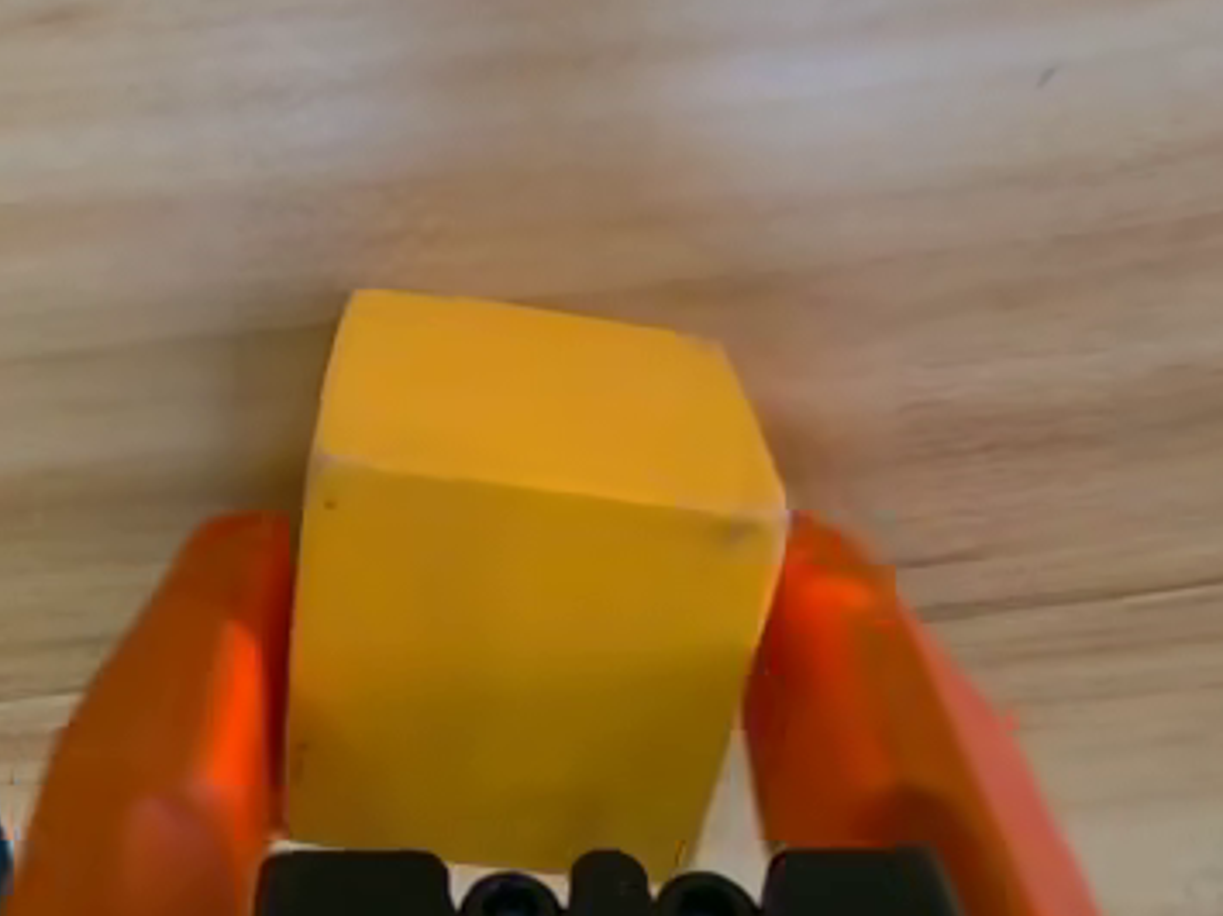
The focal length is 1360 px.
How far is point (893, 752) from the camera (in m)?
0.103
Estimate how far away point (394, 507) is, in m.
0.109
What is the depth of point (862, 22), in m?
0.125
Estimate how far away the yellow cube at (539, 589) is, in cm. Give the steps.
Real size: about 3.9 cm
Edges: (301, 559), (762, 617)
Size in the image = sqrt((762 - 301)^2 + (617 - 559)^2) = 465 px
Depth = focal length * real size / size in the image = 1360 * 3.9 / 465 = 11.4 cm
